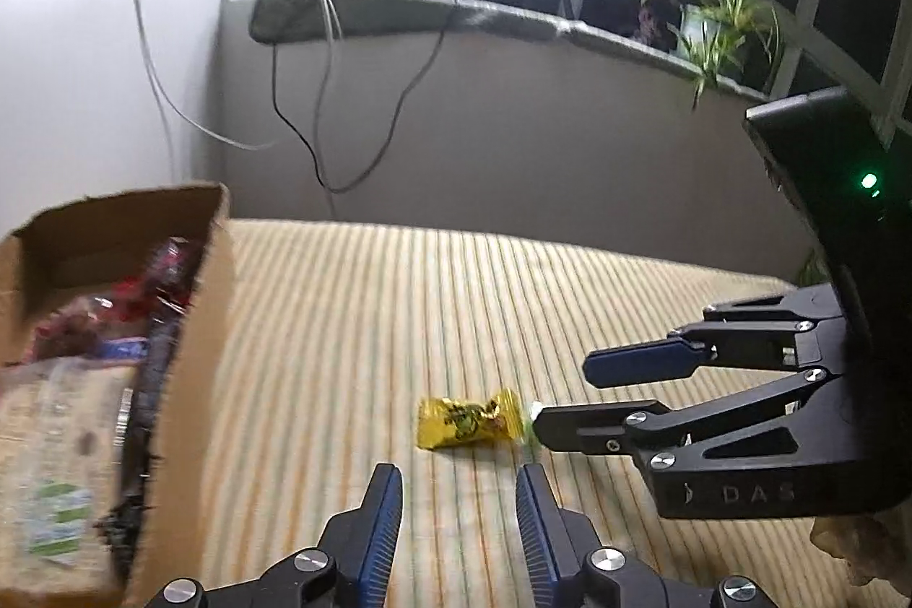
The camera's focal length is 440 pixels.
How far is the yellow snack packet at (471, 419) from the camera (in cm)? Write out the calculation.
Physical span ≈ 5.1 cm
Edges: (417, 424), (527, 414)
Span in the image = √((527 − 417)² + (424 − 414)²) = 110 px
Depth = focal length × physical span ÷ span in the image = 440 × 5.1 ÷ 110 = 20.4 cm
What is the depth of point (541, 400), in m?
0.227
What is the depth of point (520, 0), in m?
0.523
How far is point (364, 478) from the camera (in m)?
0.178
